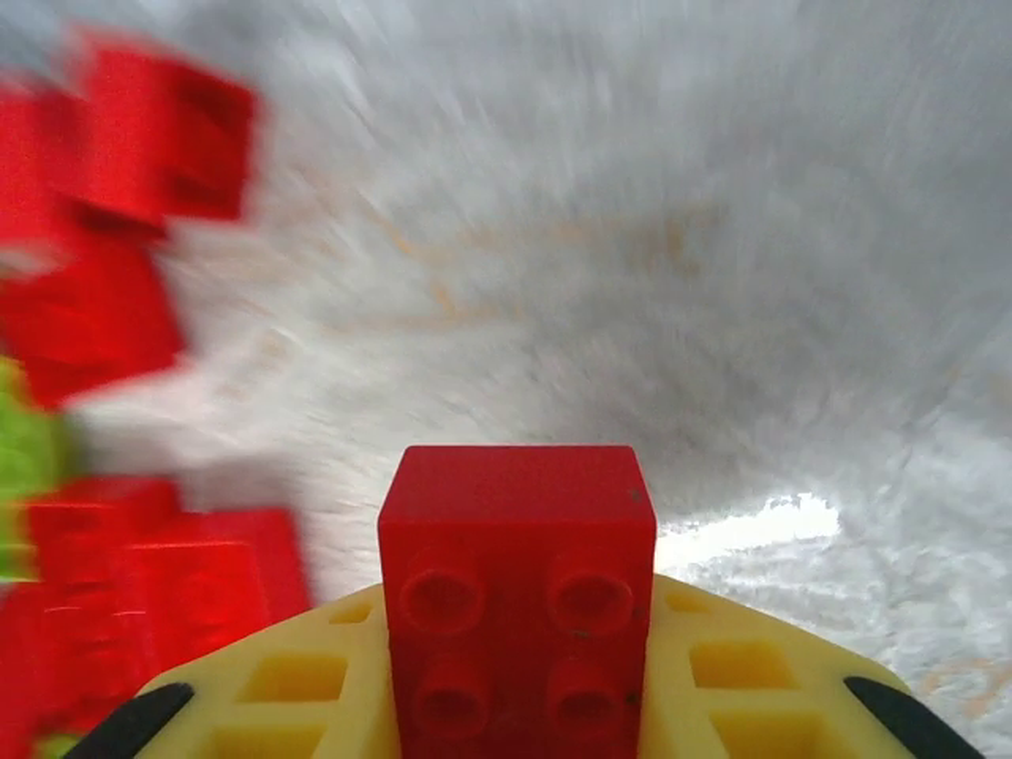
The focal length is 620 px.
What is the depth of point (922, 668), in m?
0.132
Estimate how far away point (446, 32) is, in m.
0.129
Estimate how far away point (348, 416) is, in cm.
15.1
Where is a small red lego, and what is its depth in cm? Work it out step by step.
Pixel: (517, 549)
Endpoints: (386, 603), (649, 603)
Size in pixels = 649 - 386 = 263 px
Real size: about 2.9 cm
Depth = focal length * real size / size in pixels = 620 * 2.9 / 263 = 6.8 cm
